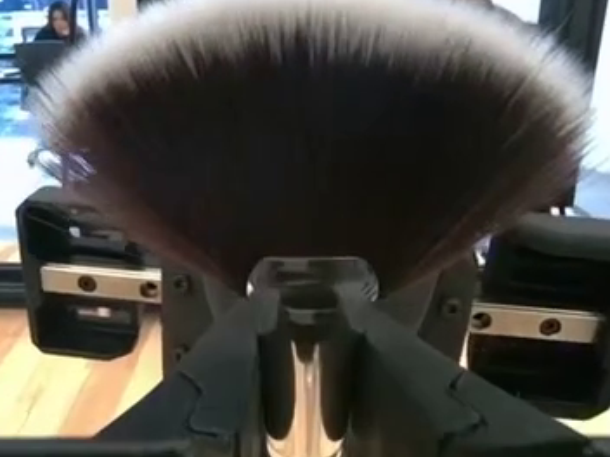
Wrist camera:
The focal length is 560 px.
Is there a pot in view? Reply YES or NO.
NO
